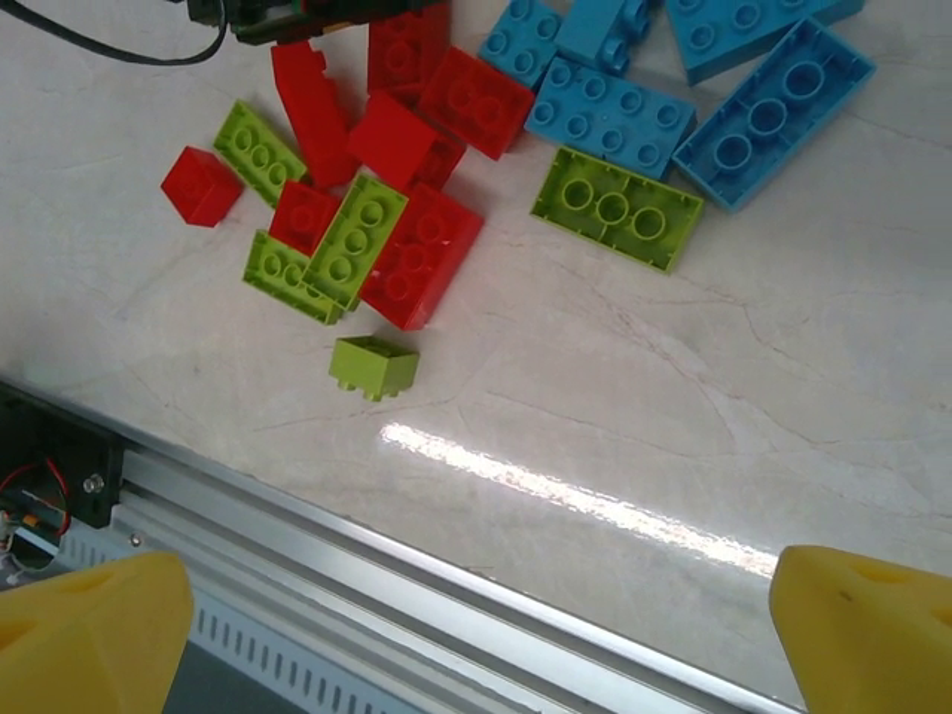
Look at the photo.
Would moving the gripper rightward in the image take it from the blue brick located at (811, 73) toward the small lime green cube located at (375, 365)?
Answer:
no
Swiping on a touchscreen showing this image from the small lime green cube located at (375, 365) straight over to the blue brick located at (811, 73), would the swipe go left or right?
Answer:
right
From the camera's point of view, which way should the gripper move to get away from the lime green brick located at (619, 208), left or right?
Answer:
left
